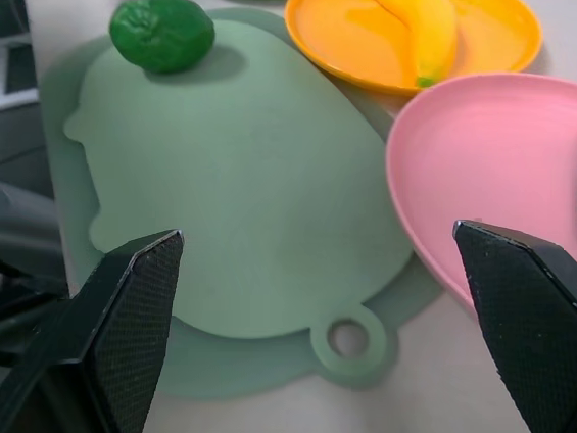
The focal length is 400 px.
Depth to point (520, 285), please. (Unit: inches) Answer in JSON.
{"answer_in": 3.0}
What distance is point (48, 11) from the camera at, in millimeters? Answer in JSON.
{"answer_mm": 374}
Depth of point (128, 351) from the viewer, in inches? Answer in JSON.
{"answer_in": 2.6}
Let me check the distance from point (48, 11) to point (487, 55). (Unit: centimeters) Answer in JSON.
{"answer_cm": 39.1}
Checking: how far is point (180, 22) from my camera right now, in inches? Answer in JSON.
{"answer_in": 10.6}
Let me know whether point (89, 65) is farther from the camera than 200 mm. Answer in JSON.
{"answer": true}
